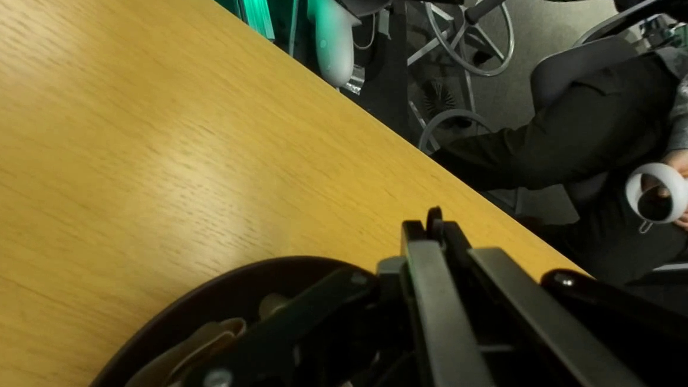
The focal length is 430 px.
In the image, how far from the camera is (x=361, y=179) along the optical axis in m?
0.285

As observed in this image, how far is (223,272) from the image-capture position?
0.740ft

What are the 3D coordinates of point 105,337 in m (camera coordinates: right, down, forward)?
(-0.105, 0.063, 0.193)

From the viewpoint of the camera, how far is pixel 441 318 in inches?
3.69

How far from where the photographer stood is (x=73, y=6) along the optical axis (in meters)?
0.215

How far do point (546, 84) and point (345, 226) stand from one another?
0.836 m

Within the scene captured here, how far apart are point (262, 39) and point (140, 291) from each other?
0.529 ft

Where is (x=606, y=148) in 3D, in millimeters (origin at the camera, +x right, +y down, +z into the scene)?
(527, -89, 855)

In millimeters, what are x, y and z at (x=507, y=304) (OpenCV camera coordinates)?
(40, 27, 104)

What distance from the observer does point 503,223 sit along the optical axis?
0.350 m

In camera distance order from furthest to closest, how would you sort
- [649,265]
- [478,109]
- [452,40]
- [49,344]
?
[478,109], [452,40], [649,265], [49,344]

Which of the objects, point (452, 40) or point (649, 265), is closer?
point (649, 265)

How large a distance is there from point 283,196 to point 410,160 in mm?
105

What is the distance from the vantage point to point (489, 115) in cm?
196.7

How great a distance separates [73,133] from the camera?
20.3 centimetres

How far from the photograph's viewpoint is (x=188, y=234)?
8.69 inches

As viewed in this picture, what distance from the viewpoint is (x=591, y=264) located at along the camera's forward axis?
87.6 centimetres

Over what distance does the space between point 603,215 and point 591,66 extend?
0.325 metres

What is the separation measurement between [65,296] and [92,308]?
0.012 metres

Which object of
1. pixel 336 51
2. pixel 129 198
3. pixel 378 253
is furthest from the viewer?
pixel 336 51

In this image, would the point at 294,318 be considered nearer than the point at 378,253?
Yes

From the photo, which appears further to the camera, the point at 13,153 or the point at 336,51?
the point at 336,51

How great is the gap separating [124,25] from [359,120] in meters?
0.146
